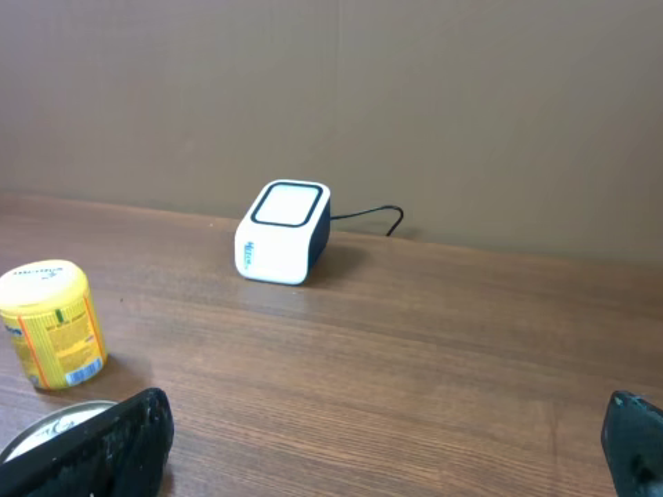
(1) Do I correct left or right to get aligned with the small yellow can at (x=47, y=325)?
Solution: left
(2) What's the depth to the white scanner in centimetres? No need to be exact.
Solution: 51 centimetres
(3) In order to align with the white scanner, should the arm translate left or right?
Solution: left
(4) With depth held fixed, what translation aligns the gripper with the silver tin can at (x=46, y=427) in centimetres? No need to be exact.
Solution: left 22 centimetres, down 15 centimetres
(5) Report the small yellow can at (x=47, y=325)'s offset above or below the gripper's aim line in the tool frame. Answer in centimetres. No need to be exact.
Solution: down 12 centimetres
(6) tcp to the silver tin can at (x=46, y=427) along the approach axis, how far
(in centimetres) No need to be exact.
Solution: 13 centimetres
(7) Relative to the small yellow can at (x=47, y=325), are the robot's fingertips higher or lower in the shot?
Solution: lower
